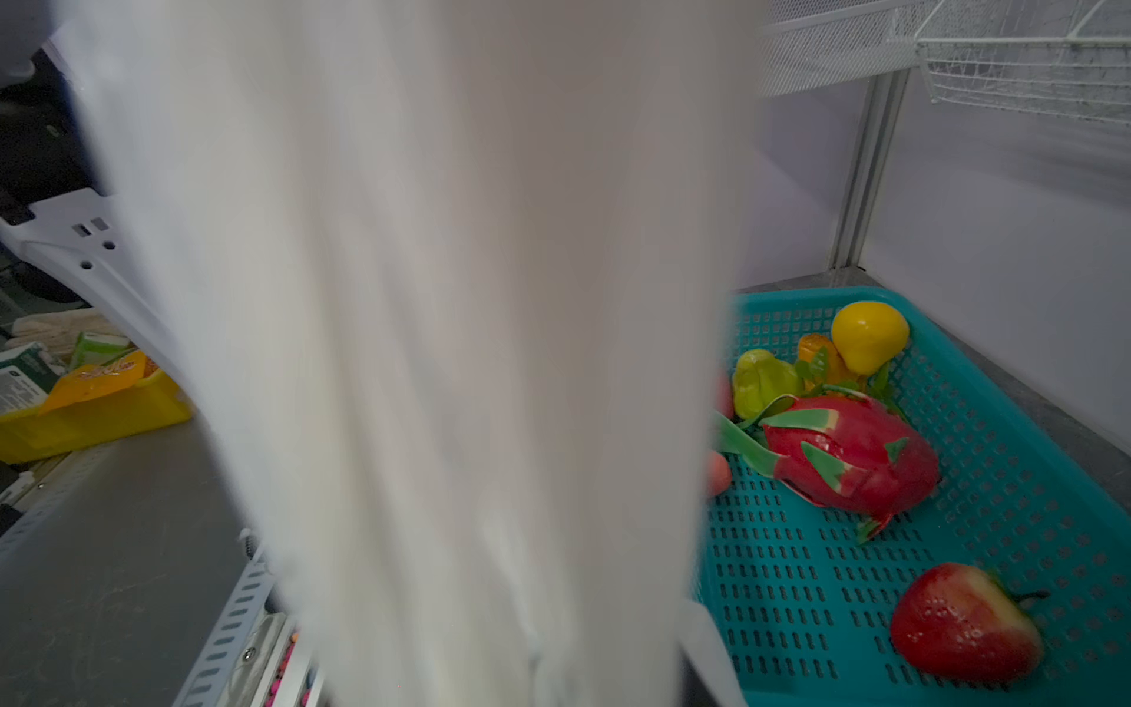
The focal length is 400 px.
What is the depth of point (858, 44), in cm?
39.3
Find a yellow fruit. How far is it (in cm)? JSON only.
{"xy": [869, 327], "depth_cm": 37.5}
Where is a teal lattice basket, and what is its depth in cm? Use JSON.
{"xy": [799, 592], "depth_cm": 31.2}
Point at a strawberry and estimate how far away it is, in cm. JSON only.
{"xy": [964, 631], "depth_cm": 24.7}
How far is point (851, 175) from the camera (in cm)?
62.6
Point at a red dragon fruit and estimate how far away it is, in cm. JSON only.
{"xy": [854, 460], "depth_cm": 30.4}
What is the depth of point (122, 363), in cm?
59.5
